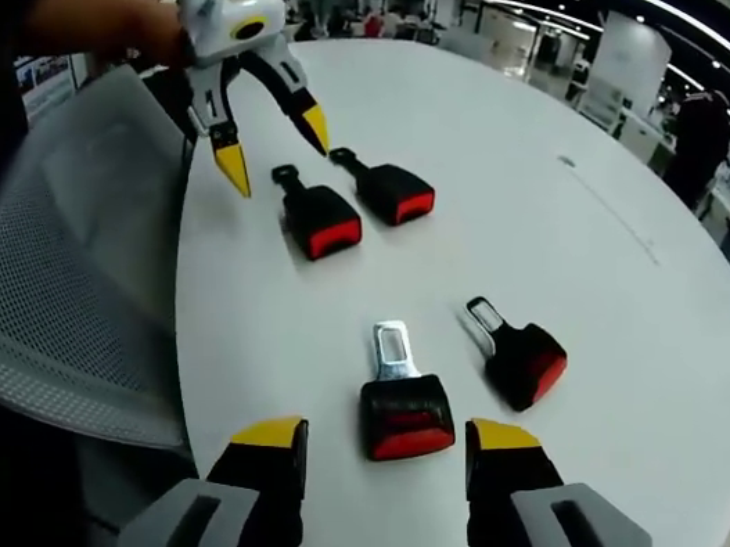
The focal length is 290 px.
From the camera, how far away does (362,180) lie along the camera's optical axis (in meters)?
0.290

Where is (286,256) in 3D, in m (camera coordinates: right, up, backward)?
(-0.069, 0.015, -0.249)

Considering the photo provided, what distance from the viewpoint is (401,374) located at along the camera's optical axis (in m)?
0.180

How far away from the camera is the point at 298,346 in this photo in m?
0.198

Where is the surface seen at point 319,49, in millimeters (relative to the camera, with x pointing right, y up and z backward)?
(-207, 970, -985)

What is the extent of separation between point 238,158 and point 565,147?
24.54 inches

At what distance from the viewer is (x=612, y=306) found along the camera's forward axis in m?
0.230

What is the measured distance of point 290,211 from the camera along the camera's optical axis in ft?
0.829

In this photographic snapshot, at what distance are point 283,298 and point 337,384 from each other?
80 millimetres

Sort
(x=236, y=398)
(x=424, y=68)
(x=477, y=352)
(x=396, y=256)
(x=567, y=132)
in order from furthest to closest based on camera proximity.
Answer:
(x=424, y=68) → (x=567, y=132) → (x=396, y=256) → (x=477, y=352) → (x=236, y=398)

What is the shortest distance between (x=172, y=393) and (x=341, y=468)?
0.137m

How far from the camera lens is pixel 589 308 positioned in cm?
22.7

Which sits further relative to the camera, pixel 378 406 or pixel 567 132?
pixel 567 132

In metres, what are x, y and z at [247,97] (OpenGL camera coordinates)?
(-0.267, 0.395, -0.535)

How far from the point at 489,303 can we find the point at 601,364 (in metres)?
0.129

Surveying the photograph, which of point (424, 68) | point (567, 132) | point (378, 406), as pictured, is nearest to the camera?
point (378, 406)

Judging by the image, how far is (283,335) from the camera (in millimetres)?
203

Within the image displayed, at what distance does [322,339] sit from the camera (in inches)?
7.98

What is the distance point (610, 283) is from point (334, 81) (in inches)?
27.36

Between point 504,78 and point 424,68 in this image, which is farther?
point 504,78

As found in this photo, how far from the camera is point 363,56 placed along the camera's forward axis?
863mm

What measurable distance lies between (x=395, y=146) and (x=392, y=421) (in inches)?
13.93

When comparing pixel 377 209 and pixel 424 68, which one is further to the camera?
pixel 424 68
